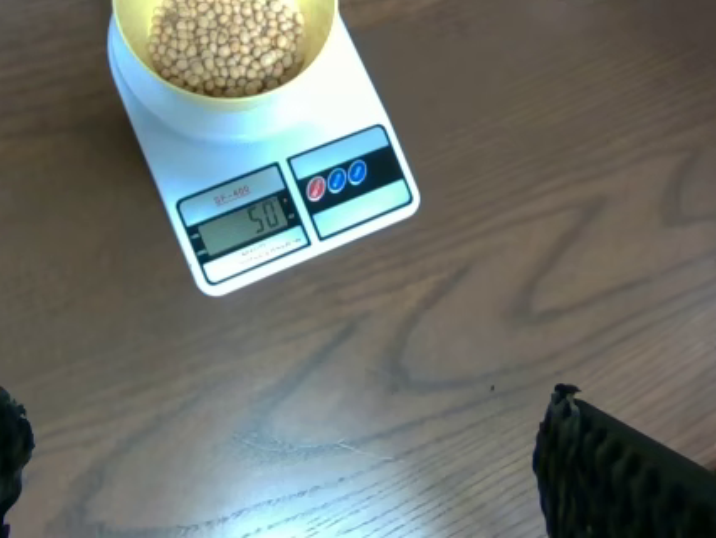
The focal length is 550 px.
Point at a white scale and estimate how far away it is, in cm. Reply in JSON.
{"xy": [278, 195], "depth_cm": 33.4}
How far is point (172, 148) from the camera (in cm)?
32.6
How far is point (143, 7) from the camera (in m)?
0.309
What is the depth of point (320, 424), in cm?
33.1
